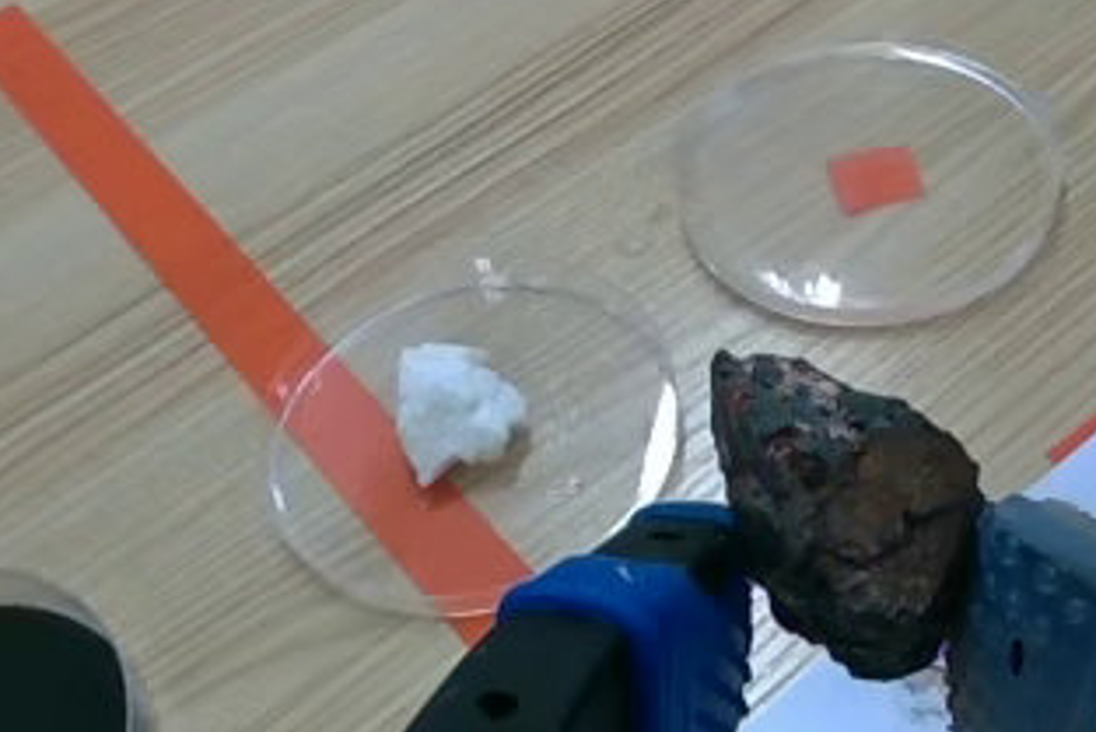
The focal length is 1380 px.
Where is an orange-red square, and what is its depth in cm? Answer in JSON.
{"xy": [873, 180], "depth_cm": 33.2}
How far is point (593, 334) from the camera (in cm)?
31.5
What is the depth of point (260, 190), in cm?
35.0
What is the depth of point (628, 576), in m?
0.119
